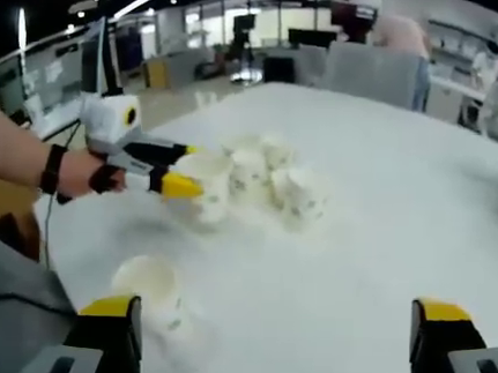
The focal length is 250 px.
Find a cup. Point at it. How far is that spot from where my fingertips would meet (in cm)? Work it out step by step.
Where the fingertips would meet: at (293, 293), depth: about 12.8 cm
Cup: at (206, 166), depth: about 31.4 cm
Forward = object depth - fingertip depth = 31.4 - 12.8 = 18.6 cm
Right of the fingertips: about -9.9 cm
Down from the fingertips: about -9.0 cm
Total distance = sqrt(forward^2 + right^2 + down^2) = sqrt(18.6^2 + (-9.9)^2 + (-9.0)^2) = 22.9 cm
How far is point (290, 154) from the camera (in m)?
0.428
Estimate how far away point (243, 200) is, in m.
0.402
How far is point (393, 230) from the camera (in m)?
0.359
